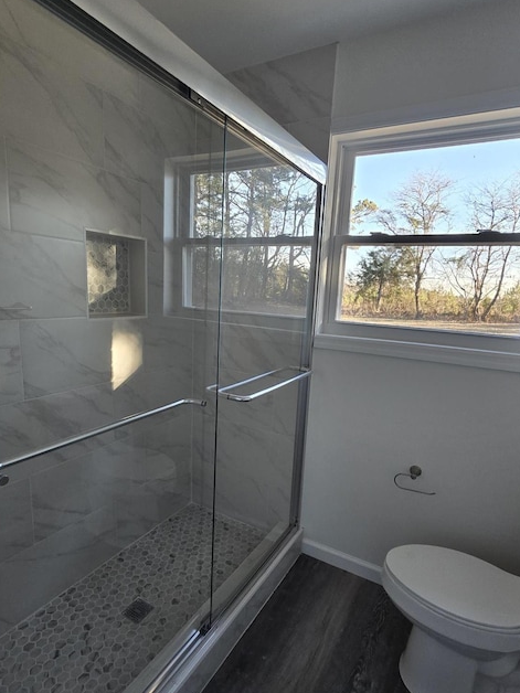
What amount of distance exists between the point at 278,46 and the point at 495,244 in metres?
1.24

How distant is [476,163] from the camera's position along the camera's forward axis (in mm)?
1592

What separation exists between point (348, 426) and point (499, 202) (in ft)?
3.69

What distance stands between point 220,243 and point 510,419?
4.79 feet

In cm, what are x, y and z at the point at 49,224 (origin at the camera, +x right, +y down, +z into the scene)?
(-82, -47, 153)

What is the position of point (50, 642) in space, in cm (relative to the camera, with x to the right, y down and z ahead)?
(-82, 116, 146)

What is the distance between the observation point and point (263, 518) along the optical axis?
6.74 ft

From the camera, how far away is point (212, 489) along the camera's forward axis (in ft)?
6.94

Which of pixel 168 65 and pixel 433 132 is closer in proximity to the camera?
pixel 168 65

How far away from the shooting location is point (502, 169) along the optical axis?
5.09ft

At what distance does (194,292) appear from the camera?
82.2 inches

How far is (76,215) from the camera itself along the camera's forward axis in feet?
5.35

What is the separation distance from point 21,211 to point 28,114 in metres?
0.34

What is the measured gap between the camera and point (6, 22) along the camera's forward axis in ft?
4.35

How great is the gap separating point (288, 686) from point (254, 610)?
319 millimetres

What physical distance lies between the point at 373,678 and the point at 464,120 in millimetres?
2149

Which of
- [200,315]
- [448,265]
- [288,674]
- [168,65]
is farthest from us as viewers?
[200,315]

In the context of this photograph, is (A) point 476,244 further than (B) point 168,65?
Yes

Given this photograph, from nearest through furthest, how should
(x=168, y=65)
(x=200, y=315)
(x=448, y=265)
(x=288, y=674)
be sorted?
(x=168, y=65)
(x=288, y=674)
(x=448, y=265)
(x=200, y=315)

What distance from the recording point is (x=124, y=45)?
3.26 feet

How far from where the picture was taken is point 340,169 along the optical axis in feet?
6.01

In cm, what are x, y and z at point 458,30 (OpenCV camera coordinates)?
(73, -115, 148)

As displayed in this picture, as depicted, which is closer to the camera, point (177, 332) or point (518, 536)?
point (518, 536)
